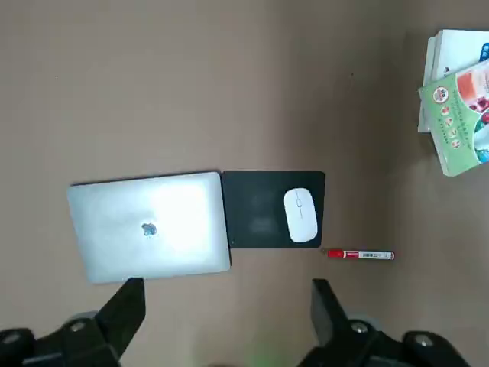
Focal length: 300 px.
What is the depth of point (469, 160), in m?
0.540
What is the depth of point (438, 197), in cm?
60.8
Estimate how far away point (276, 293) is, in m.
0.644
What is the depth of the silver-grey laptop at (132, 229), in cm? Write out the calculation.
Real size ≈ 30.4 cm
Edge pixels: (76, 235), (225, 220)
Apparent size = sqrt((225 - 76)^2 + (235 - 220)^2) = 150 px
Depth = focal length * real size / apparent size = 300 * 30.4 / 150 = 60.8 cm
